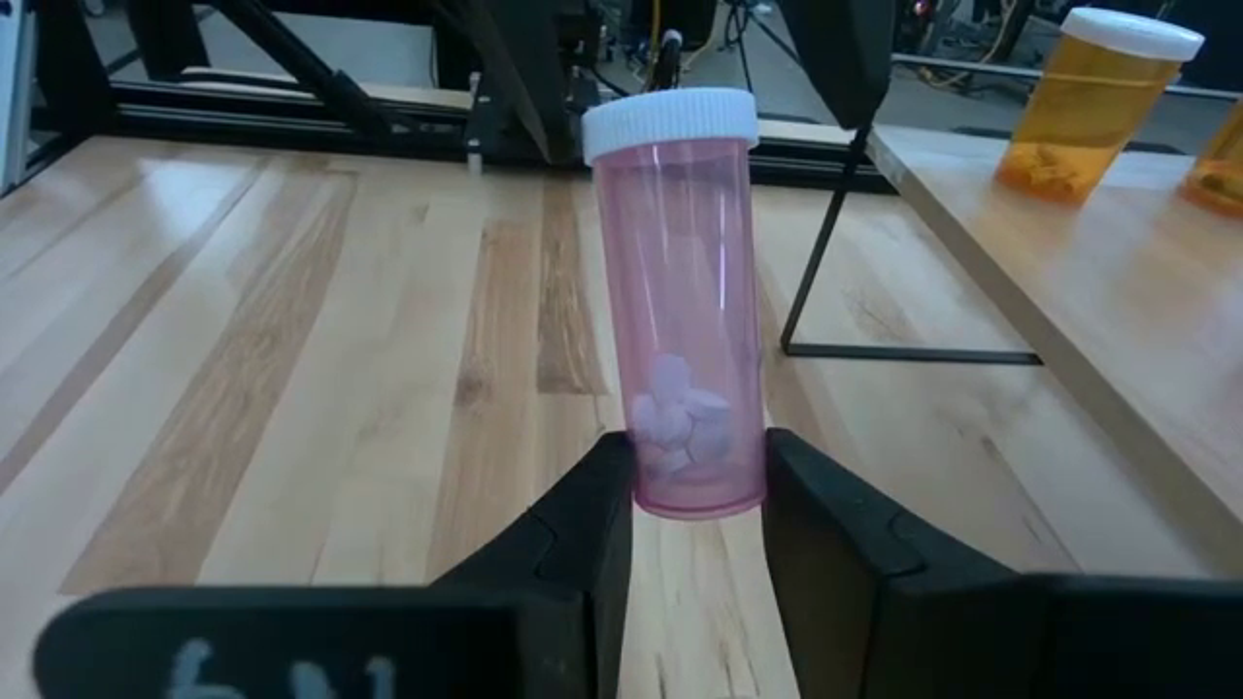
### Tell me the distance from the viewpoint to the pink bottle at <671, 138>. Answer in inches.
It's about 3.4 in away.

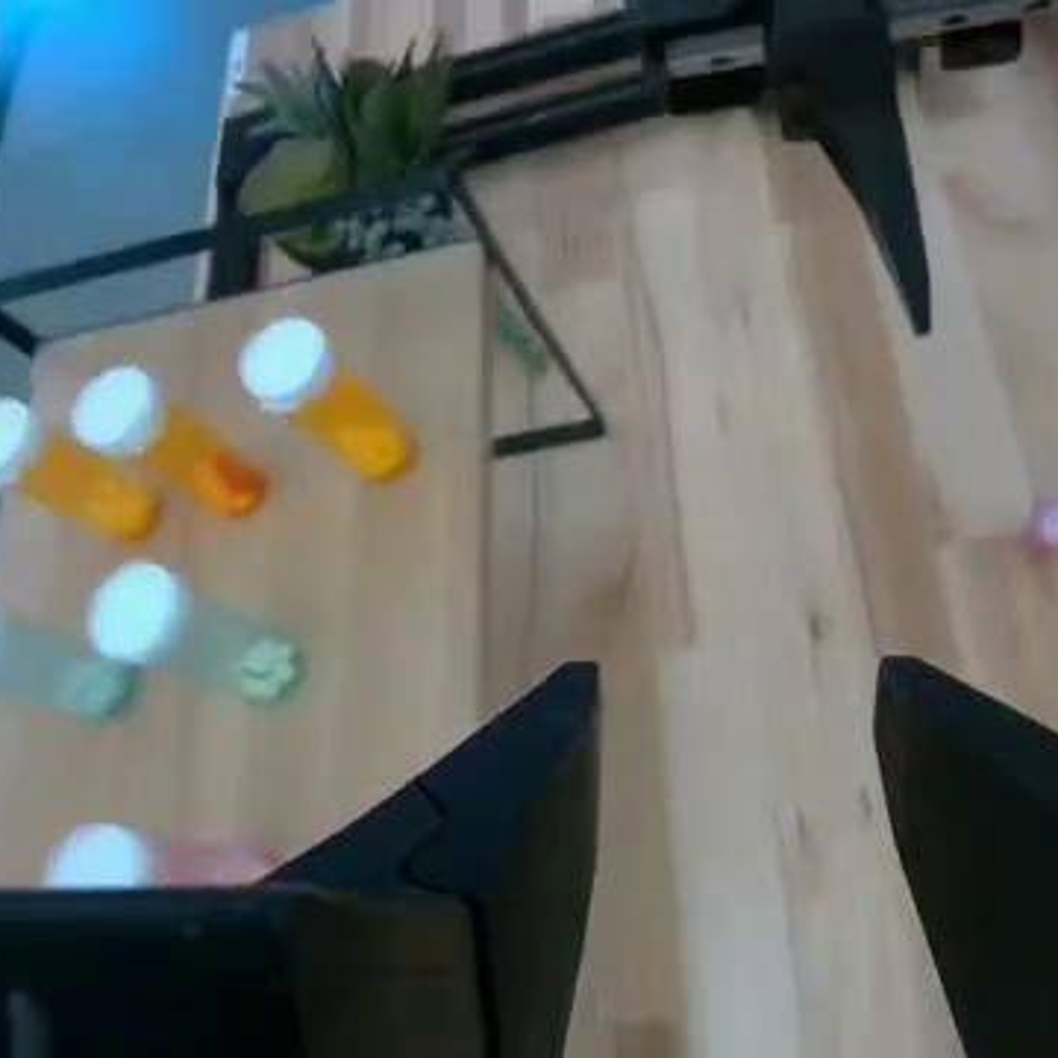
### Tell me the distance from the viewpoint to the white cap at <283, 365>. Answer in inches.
It's about 10.5 in away.

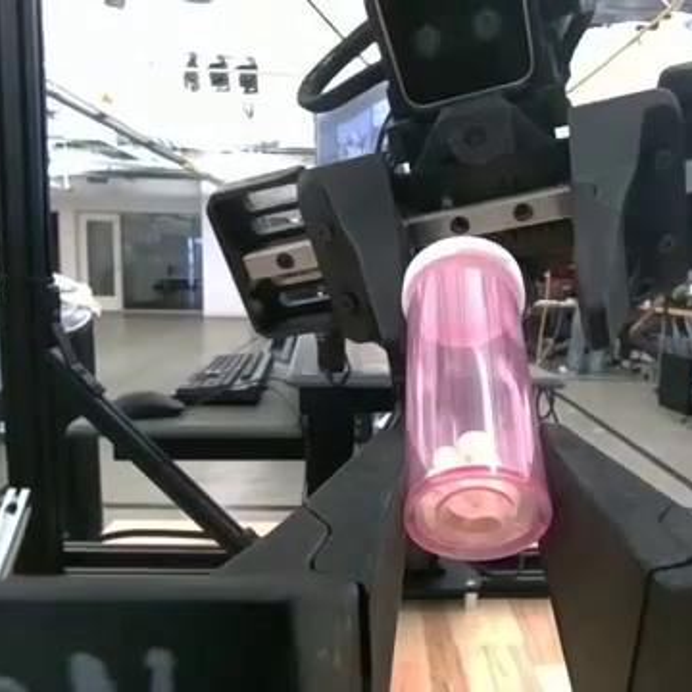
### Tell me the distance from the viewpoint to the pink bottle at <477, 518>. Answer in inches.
It's about 3.7 in away.

